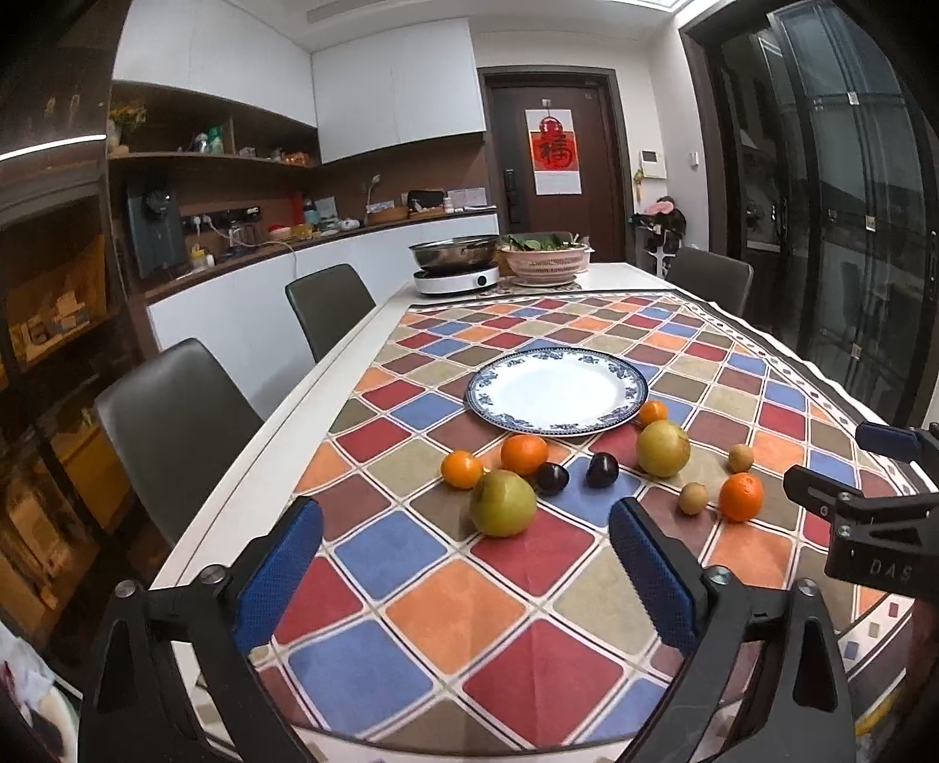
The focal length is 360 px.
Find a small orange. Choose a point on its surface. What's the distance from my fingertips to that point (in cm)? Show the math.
Where the fingertips would meet: at (464, 493), depth ≈ 13.1 cm
Small orange: at (461, 470), depth ≈ 30.3 cm
Forward = object depth - fingertip depth = 30.3 - 13.1 = 17.2 cm
Right of the fingertips ≈ -0.3 cm
Down from the fingertips ≈ 2.6 cm
Straight-line distance = √(forward² + right² + down²) = √(17.2² + (-0.3)² + 2.6²) = 17.4 cm
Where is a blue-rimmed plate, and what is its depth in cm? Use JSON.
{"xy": [552, 390], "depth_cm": 45.5}
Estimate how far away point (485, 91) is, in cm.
167.8
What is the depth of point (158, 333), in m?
0.679
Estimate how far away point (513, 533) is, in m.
0.248
